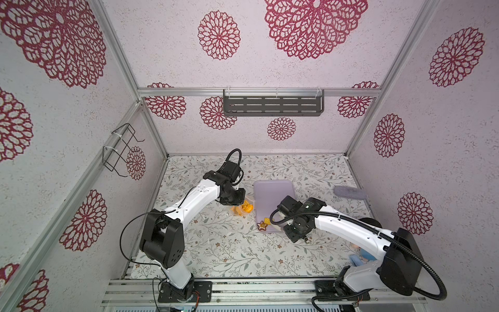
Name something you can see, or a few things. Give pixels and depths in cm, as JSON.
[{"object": "grey fabric glasses case", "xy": [347, 192], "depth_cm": 102.0}]
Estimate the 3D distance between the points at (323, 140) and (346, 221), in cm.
81.7
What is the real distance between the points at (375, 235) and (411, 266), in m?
0.085
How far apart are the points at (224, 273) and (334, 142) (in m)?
0.984
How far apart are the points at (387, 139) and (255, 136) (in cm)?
68.4
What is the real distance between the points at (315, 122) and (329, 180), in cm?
34.4
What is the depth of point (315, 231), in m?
0.921
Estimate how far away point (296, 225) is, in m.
0.667
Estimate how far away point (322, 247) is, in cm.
86.8
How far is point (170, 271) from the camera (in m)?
0.536
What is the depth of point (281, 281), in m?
0.789
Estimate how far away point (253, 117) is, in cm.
108.9
